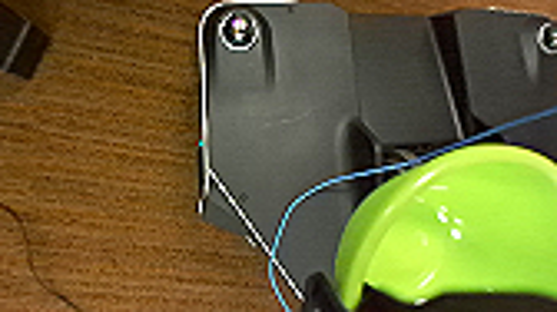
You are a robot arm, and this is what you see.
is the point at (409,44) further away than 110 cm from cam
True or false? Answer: False.
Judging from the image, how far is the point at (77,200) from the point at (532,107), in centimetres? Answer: They're about 90.0 cm apart.
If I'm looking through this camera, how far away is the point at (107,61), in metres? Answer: I'd say 0.670 m.
